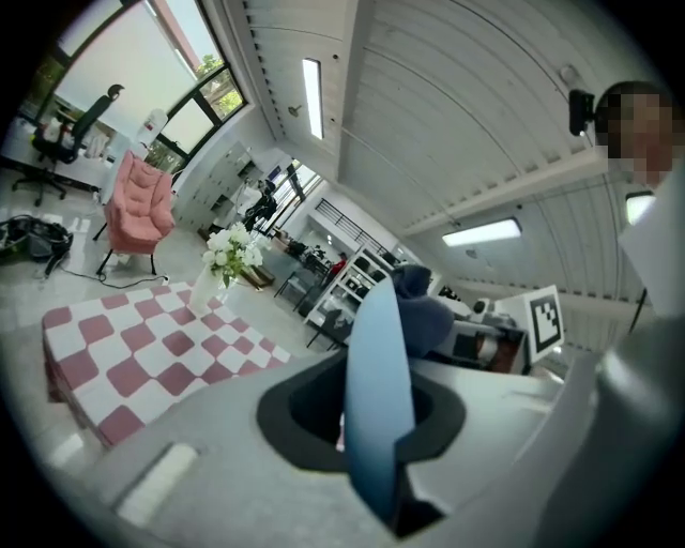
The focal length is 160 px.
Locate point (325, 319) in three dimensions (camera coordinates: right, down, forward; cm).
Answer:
(-32.7, 63.9, 208.5)

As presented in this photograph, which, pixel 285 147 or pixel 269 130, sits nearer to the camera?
pixel 269 130

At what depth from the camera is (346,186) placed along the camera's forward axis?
3330 mm

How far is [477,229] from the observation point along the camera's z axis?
164.2 cm

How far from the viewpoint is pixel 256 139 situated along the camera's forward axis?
2.505 meters

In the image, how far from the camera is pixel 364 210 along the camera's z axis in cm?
347.0

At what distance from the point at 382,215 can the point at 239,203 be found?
2.935m

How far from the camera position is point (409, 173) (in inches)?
81.59

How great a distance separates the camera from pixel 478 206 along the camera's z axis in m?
1.570

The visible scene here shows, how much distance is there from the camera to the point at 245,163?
7.870 feet

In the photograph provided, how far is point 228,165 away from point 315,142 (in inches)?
66.55

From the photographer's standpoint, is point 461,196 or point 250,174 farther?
point 250,174

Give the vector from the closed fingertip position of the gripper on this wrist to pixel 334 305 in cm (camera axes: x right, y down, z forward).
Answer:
(-29.8, 56.3, 276.1)

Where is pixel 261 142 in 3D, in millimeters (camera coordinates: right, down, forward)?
(-1916, -2781, 2676)

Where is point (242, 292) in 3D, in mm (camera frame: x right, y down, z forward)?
(-1602, 315, 2125)

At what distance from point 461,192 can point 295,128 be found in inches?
128.82

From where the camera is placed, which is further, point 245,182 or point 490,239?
point 245,182

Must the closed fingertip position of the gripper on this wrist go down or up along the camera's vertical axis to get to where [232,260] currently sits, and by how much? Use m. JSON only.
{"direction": "up", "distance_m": 0.085}

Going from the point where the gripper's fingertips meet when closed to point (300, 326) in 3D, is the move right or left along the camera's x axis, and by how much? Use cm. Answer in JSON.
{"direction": "left", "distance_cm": 83.8}

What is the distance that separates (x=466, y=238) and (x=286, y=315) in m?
2.982

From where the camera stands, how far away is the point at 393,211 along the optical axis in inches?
127.68

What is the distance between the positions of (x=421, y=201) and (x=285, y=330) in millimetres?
2926

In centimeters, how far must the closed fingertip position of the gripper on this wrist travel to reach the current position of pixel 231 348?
55.1

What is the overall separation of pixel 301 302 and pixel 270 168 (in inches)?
135.93

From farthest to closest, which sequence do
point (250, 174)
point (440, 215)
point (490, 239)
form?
point (250, 174) > point (440, 215) > point (490, 239)

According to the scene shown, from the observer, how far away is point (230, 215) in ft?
8.532

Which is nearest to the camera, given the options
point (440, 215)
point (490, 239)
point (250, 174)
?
point (490, 239)
